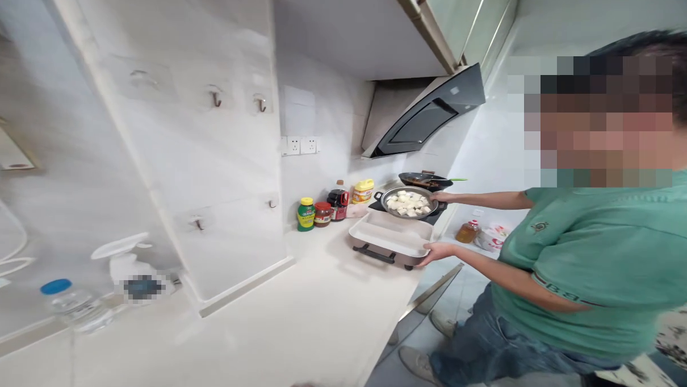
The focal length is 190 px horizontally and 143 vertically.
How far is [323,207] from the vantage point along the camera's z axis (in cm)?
92.2

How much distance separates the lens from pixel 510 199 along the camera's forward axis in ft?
2.547

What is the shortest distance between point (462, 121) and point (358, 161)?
983mm

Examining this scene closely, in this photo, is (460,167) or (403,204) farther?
(460,167)

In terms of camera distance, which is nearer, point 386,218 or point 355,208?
point 386,218

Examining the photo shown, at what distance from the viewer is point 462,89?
796 mm

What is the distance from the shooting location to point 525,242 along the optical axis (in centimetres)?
47.6

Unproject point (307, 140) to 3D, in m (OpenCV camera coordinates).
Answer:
(-0.146, -0.279, 0.738)

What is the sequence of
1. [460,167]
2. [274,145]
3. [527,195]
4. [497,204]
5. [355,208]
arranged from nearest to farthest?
[274,145] < [527,195] < [497,204] < [355,208] < [460,167]

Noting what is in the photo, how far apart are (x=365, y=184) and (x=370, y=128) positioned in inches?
16.76

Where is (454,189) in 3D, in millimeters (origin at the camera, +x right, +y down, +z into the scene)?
(878, -37, 1470)

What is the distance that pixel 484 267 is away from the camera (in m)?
0.534

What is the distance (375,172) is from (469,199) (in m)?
0.707

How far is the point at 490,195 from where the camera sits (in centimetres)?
80.4

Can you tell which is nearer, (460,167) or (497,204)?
(497,204)

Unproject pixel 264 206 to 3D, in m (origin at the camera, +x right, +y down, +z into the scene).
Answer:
(-0.208, 0.046, 0.487)

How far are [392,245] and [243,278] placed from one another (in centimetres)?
53.2

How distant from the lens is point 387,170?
5.185 ft

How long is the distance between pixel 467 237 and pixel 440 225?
160.0 centimetres

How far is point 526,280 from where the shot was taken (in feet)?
1.444

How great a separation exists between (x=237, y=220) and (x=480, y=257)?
2.293 ft

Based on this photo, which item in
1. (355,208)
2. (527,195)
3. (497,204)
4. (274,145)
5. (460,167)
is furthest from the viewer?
(460,167)

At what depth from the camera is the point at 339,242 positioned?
0.818m
